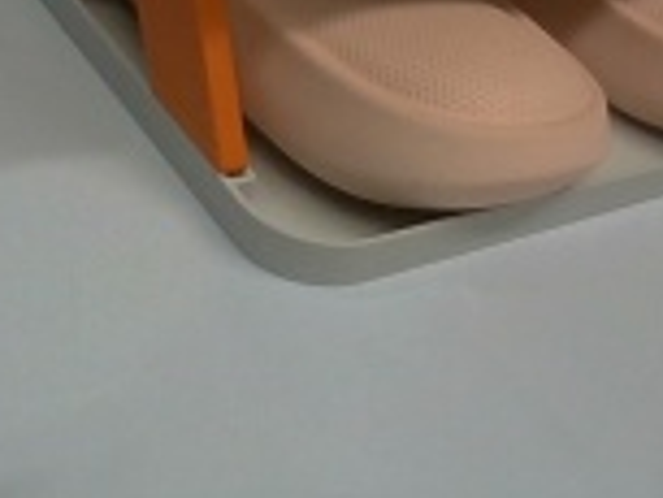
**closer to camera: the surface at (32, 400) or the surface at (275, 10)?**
the surface at (32, 400)

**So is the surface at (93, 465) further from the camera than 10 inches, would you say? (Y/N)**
N

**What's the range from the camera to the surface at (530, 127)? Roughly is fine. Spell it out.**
eight inches

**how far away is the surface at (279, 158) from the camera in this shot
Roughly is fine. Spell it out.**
nine inches

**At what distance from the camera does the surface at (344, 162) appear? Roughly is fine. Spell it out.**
eight inches

